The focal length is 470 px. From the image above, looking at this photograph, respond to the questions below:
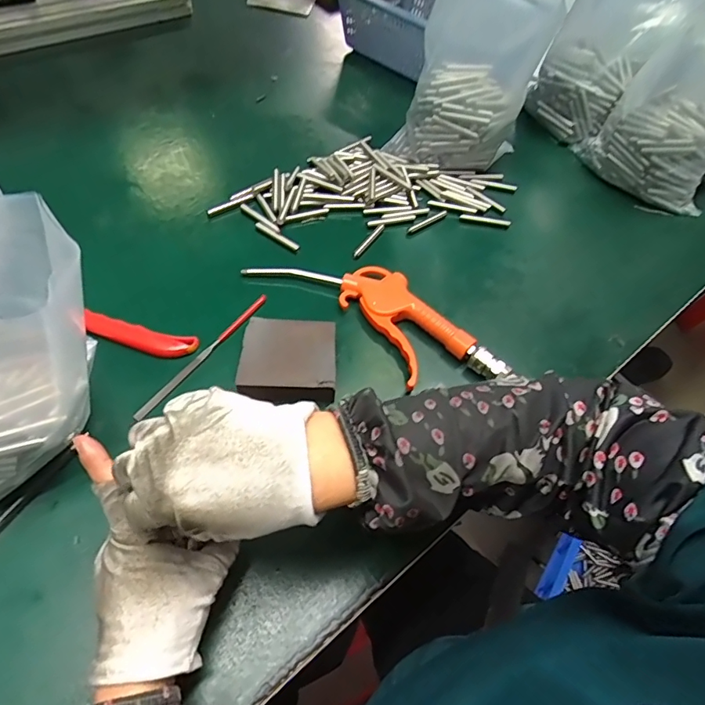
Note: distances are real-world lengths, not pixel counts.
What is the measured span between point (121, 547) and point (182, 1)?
2.909 feet

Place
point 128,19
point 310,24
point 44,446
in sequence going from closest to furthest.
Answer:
1. point 44,446
2. point 128,19
3. point 310,24

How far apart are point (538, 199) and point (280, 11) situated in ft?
1.931

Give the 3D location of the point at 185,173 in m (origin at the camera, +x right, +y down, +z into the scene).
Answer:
(-0.200, -0.214, 0.563)

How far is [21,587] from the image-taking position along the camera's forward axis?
0.310m

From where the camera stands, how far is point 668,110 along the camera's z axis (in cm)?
57.5

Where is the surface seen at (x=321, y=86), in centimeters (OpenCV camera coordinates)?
(-4.9, -42.3, 74.8)

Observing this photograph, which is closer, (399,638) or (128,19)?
(399,638)

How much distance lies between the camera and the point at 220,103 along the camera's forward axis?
0.670 metres

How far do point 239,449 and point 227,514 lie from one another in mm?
32

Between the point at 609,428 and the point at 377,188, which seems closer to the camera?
the point at 609,428

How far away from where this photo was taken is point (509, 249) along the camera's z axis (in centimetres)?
53.9

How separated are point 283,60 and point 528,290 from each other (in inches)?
21.80

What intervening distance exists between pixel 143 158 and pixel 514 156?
518 millimetres

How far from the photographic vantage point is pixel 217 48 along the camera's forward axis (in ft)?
2.502

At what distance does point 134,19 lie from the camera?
2.439 ft

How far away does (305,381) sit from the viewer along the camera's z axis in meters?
0.389

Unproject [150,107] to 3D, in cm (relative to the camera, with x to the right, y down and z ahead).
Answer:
(-27.8, -33.8, 65.0)

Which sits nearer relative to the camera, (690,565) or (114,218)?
(690,565)

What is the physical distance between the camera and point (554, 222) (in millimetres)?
666

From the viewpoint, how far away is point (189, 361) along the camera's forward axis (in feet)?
1.374

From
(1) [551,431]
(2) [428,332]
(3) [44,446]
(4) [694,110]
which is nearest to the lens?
(1) [551,431]

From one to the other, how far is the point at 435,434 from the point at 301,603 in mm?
160
